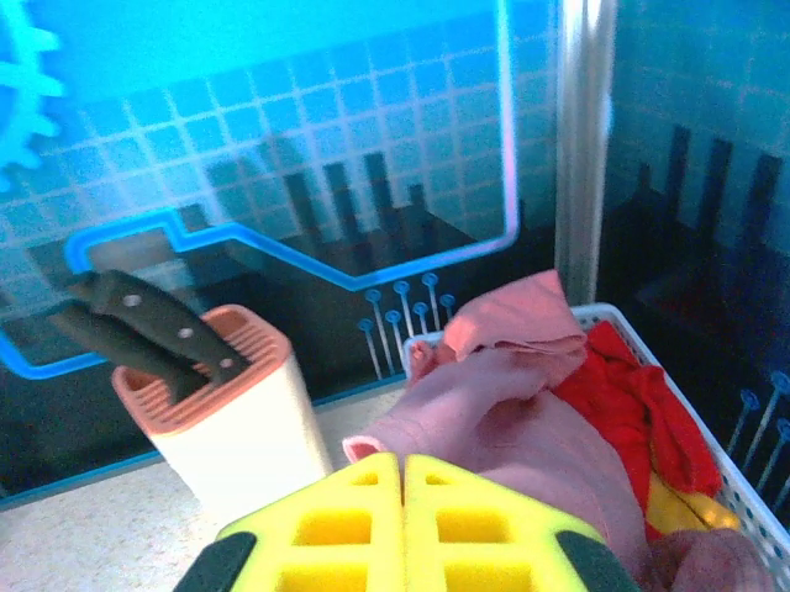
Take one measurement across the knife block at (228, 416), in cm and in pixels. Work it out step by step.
Real size ≈ 12.2 cm
Edges: (165, 455), (300, 373)
Size in pixels = √((300 − 165)² + (455 − 373)²) = 158 px
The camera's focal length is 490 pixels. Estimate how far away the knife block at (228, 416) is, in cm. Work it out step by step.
Depth = focal length × real size ÷ size in pixels = 490 × 12.2 ÷ 158 = 37.8 cm
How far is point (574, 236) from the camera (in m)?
0.589
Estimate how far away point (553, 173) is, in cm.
55.9
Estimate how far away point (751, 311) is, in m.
0.391
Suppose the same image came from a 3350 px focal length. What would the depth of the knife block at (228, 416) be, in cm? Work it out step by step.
Depth = focal length × real size ÷ size in pixels = 3350 × 12.2 ÷ 158 = 258.7 cm
